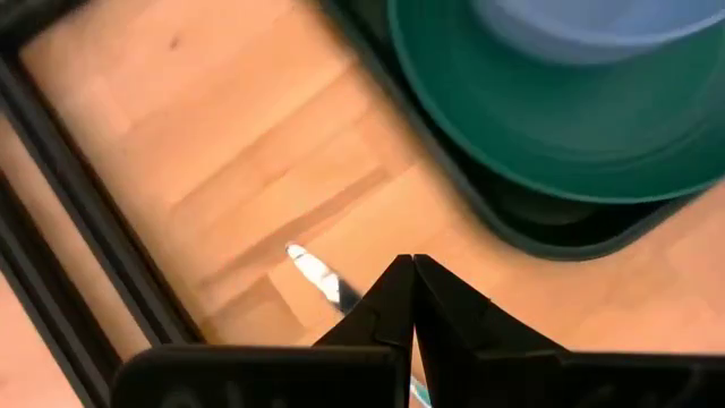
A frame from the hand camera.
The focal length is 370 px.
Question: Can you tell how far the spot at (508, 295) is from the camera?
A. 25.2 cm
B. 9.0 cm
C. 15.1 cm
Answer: A. 25.2 cm

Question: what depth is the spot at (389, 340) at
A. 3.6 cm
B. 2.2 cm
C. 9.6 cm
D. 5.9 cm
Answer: D. 5.9 cm

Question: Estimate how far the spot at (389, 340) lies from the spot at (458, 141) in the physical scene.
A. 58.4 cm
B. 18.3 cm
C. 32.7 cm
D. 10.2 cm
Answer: B. 18.3 cm

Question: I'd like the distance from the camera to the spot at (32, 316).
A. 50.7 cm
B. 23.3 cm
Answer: B. 23.3 cm

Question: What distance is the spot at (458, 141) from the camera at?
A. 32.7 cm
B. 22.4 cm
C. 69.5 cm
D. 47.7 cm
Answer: B. 22.4 cm

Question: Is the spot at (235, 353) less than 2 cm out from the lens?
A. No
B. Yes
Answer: A. No

